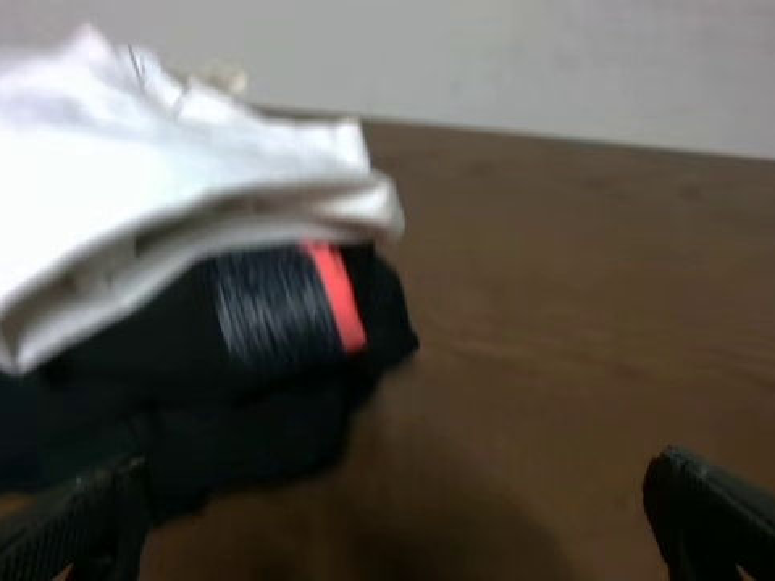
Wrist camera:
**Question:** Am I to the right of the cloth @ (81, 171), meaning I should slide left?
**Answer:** yes

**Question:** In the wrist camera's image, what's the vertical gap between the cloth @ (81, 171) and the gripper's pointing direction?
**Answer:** up by 1.4 inches

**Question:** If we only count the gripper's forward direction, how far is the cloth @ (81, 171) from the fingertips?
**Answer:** 3.5 inches

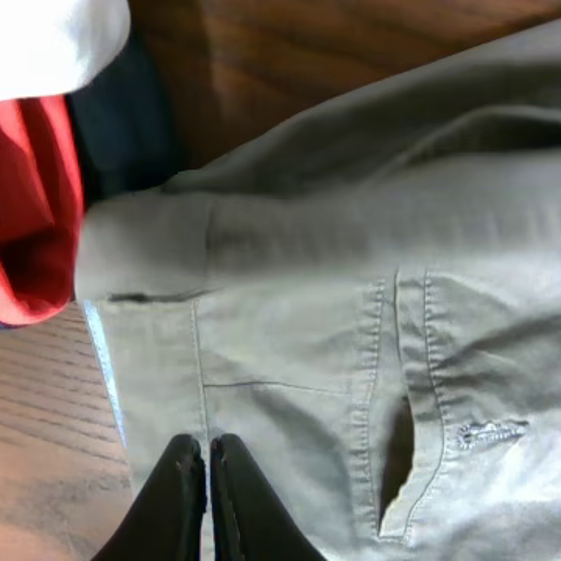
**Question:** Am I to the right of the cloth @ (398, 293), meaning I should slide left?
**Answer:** no

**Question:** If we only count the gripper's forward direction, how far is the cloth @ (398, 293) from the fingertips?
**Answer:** 4.8 inches

